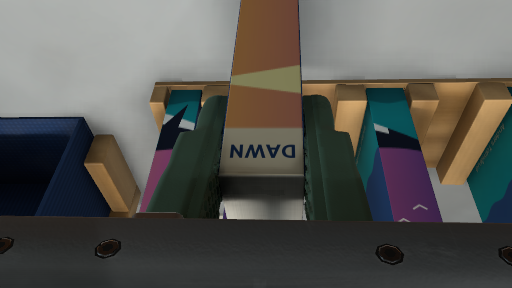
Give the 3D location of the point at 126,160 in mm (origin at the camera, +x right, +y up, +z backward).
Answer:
(-146, -19, -451)

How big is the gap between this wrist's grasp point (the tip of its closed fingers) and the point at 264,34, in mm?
35

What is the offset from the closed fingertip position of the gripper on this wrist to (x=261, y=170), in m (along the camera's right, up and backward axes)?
(-0.003, -0.019, 0.041)

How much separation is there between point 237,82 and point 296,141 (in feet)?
0.117

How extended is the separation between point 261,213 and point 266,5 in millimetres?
97

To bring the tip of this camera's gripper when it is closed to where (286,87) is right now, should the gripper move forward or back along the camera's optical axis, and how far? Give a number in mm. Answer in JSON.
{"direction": "back", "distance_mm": 18}

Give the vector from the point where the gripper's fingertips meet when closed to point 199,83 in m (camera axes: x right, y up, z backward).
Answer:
(-0.055, 0.043, -0.192)

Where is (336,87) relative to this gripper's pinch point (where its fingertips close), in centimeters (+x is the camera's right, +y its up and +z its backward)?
(6.5, 3.8, -18.0)

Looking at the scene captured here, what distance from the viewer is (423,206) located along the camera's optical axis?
0.268 metres

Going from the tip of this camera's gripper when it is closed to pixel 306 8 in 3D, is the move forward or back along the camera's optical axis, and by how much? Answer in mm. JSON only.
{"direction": "forward", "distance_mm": 136}

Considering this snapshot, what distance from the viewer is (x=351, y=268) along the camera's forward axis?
6.7 centimetres

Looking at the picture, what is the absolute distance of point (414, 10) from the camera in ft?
0.974

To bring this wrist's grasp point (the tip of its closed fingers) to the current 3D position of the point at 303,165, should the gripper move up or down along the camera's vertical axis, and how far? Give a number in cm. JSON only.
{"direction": "down", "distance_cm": 1.8}

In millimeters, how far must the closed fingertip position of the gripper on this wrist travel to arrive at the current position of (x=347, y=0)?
172

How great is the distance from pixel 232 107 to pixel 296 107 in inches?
0.88

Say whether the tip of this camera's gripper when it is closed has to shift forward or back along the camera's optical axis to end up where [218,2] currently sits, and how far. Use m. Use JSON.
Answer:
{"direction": "forward", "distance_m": 0.135}

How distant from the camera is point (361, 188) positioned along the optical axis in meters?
0.105

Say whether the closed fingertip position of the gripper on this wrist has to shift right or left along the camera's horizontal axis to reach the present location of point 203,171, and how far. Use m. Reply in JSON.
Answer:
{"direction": "left", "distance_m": 0.020}

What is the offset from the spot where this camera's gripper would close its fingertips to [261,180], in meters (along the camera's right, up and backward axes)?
(-0.003, -0.022, 0.041)

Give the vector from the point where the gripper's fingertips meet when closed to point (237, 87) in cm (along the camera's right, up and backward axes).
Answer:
(-1.1, 1.0, 1.7)
